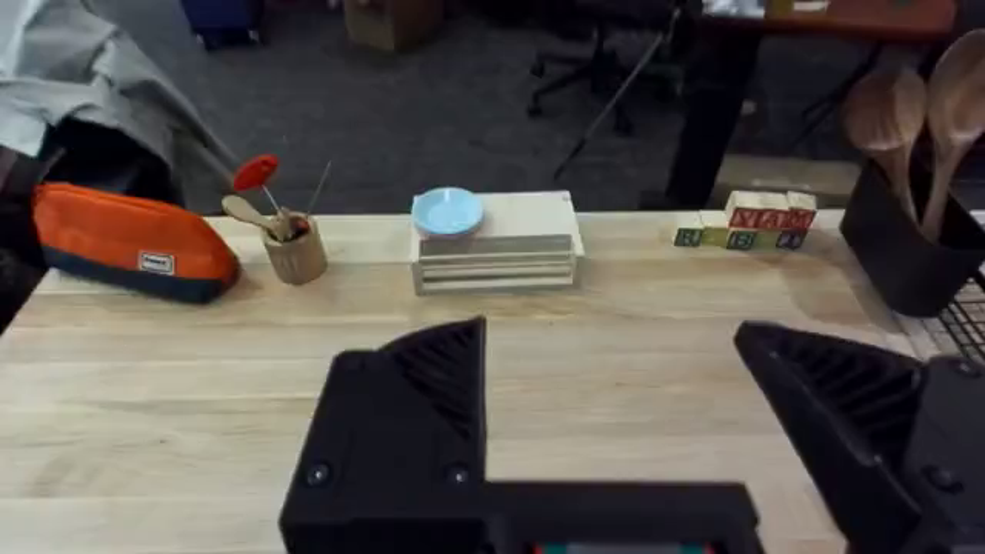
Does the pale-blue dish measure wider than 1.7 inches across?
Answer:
Yep.
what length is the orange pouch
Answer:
Somewhere around 9.6 inches.
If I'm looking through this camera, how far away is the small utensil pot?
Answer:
It's roughly 23.7 inches from the lens.
